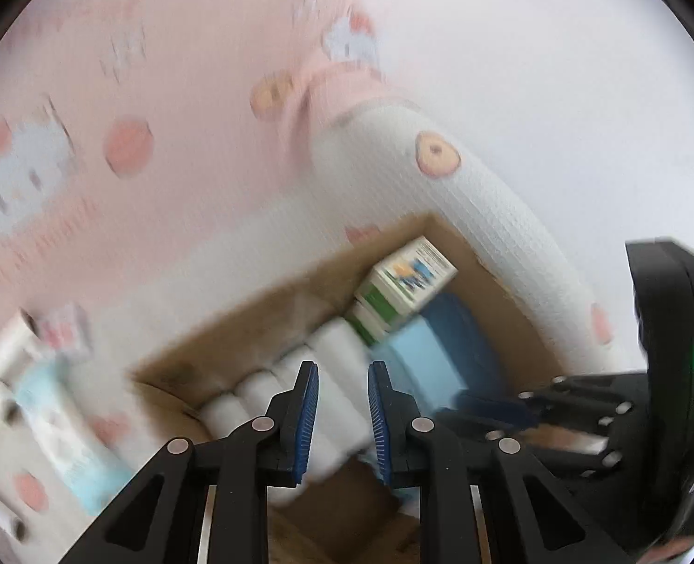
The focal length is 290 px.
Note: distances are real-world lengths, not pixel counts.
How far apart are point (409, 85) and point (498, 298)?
13.32 inches

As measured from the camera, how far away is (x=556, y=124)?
26.7 centimetres

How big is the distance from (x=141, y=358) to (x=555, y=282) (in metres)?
0.467

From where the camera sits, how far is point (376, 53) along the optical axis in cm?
35.0

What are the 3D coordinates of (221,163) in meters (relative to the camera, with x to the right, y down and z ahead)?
(-0.191, -0.184, 0.382)

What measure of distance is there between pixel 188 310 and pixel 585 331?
0.462m

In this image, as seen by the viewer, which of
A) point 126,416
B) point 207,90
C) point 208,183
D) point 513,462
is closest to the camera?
point 513,462

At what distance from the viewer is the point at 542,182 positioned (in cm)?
31.1

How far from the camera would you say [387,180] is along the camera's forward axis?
0.328 m

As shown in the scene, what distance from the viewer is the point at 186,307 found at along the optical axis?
0.324 metres

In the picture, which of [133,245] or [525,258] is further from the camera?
[133,245]

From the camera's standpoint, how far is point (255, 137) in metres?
0.394

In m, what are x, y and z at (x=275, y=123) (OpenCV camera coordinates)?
(-0.113, -0.251, 0.393)

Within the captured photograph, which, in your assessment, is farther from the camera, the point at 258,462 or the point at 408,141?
the point at 408,141

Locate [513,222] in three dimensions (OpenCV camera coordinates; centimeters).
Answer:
(17.3, -6.4, 25.9)

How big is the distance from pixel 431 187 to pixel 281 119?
26.1 cm

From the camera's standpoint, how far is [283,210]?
17.80 inches

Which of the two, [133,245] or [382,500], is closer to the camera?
[382,500]

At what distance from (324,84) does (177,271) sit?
32.6 centimetres

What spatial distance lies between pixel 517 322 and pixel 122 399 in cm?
44.2

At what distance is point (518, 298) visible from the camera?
0.253 meters

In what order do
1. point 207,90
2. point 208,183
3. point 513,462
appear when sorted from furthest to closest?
point 208,183 > point 207,90 > point 513,462

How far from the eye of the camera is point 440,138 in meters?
0.286
